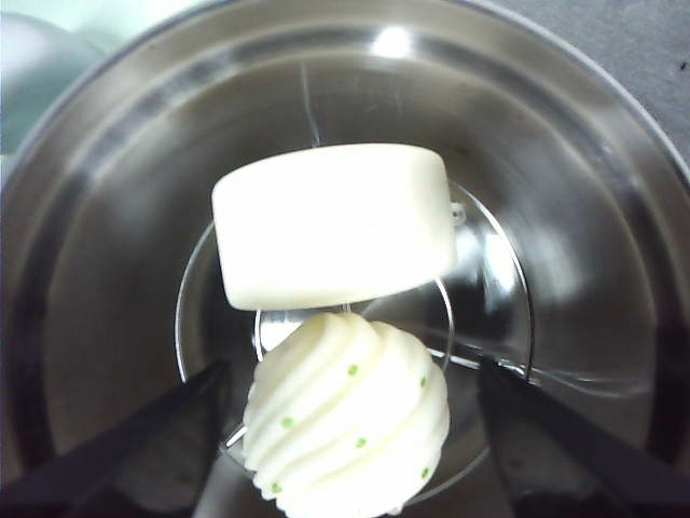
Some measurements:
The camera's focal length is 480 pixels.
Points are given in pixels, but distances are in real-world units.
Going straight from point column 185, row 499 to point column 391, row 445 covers 4.6 centimetres.
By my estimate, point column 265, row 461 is 12.0 centimetres from the camera.
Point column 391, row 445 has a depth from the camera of 11.5 centimetres.
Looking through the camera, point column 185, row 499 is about 9.7 centimetres away.
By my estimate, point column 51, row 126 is 9.2 centimetres from the camera.
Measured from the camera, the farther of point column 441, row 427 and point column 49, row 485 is point column 441, row 427.
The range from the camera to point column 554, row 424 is 8.7 centimetres.
